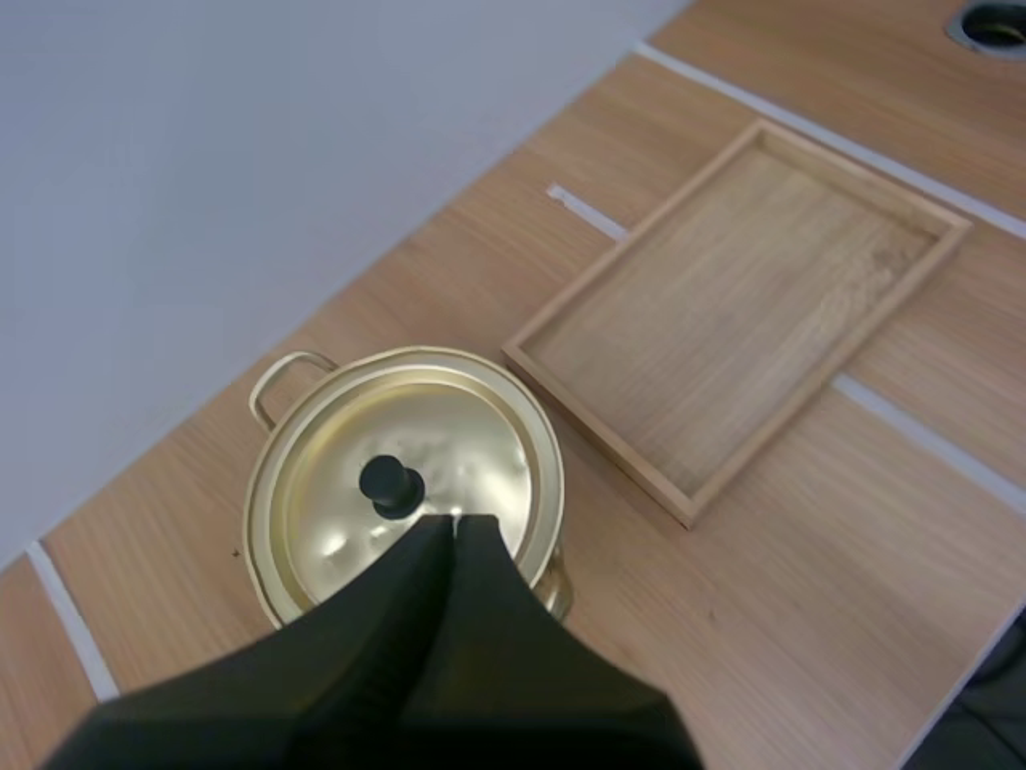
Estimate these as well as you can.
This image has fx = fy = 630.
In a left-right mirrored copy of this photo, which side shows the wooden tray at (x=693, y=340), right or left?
Left.
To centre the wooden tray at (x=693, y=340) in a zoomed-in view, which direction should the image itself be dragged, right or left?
Left.
